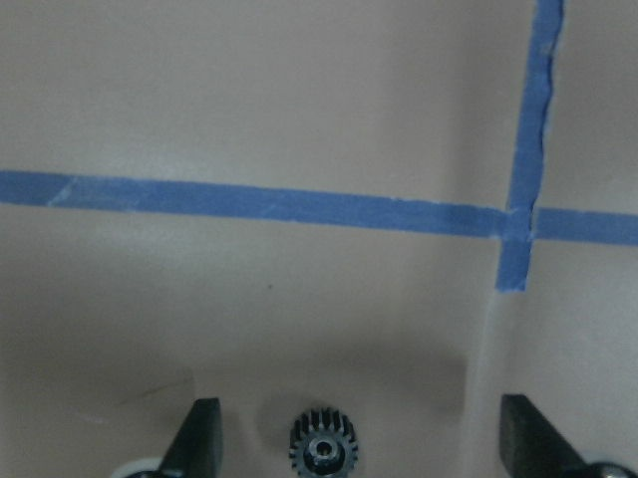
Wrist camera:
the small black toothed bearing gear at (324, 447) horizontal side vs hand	Left.
